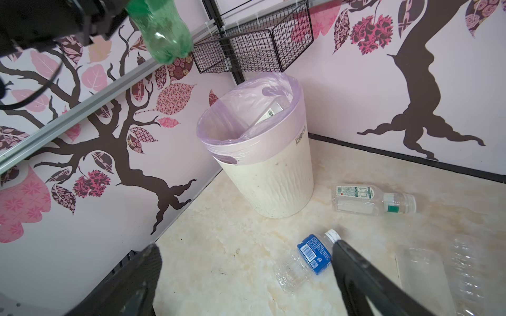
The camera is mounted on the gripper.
For the fingers to line up with the green bottle, the hand should shift 105 millimetres to the left.
With respect to the gripper tips, the lateral displacement of the white cap at (331, 234) is 194 millimetres to the right.
The along-axis distance from the fingertips to the white cap at (331, 234) works out to 210 millimetres.
Looking down the gripper's axis, the fingertips are behind the green bottle by 209 millimetres.
